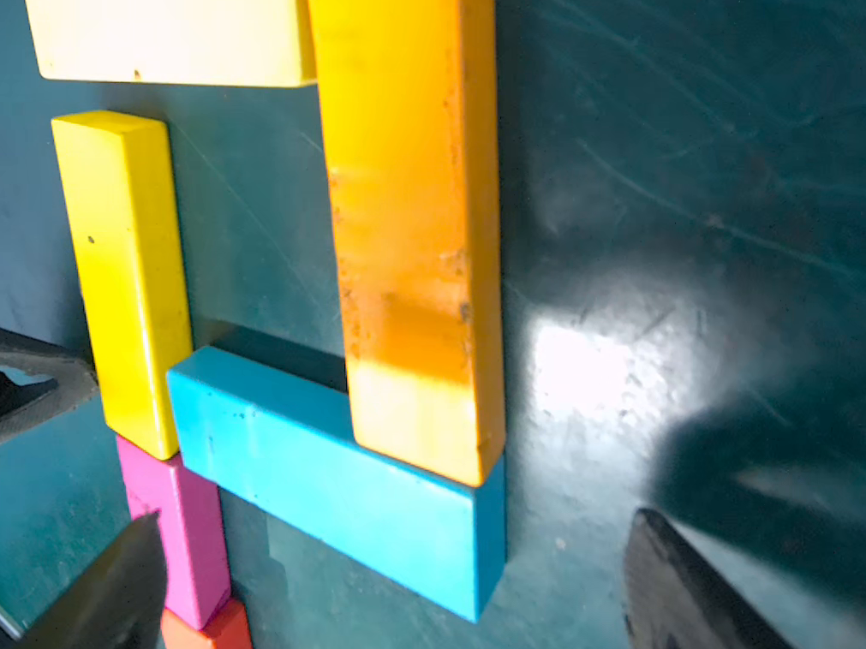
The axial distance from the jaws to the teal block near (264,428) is 4.1 centimeters.
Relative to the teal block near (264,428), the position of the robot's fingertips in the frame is lower.
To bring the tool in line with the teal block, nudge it left.
